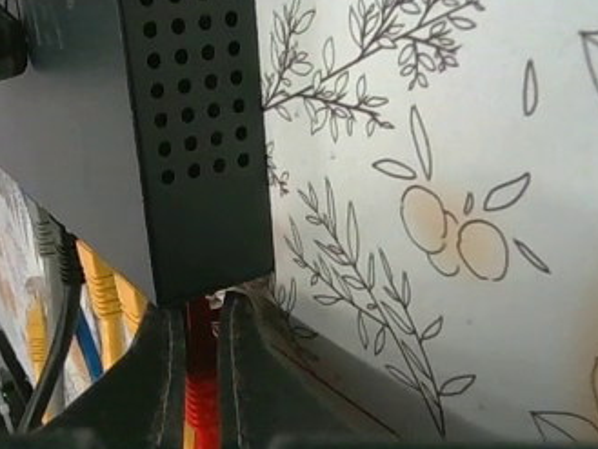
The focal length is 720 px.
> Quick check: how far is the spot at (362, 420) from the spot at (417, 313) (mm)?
Approx. 29 mm.
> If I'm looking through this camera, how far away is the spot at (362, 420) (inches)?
Approx. 5.0 in.
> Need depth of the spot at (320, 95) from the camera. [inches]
Approx. 4.5 in.
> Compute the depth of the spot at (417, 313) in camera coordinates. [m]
Approx. 0.106 m.
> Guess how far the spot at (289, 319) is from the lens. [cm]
Approx. 14.0 cm.
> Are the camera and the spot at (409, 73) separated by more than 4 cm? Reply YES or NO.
YES.
